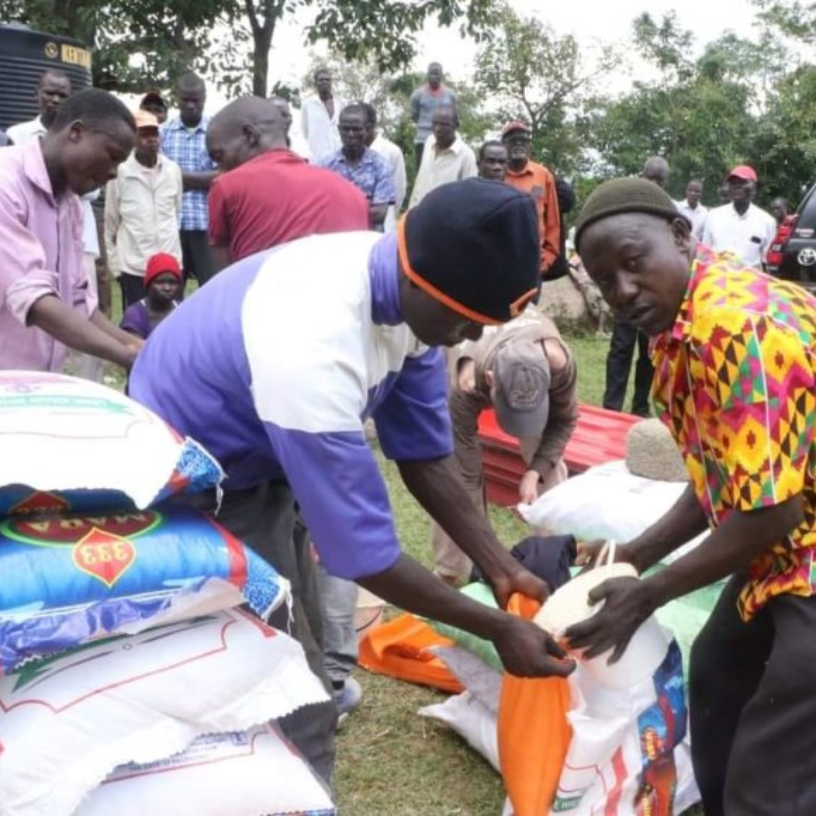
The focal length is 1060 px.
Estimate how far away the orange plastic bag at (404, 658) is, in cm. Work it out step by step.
Endpoints: (358, 656), (462, 687)
Actual size ≈ 37.3 cm
Apparent size = √((462 − 358)² + (687 − 656)²) = 109 px
Distance from the camera = focal length × actual size / apparent size = 1060 × 37.3 / 109 = 362.7 cm
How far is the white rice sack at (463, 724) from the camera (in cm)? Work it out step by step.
Endpoints: (418, 710), (500, 769)
Actual size ≈ 30.0 cm
Apparent size = √((500 − 418)² + (769 − 710)²) = 101 px
Distance from the camera = focal length × actual size / apparent size = 1060 × 30.0 / 101 = 314.9 cm
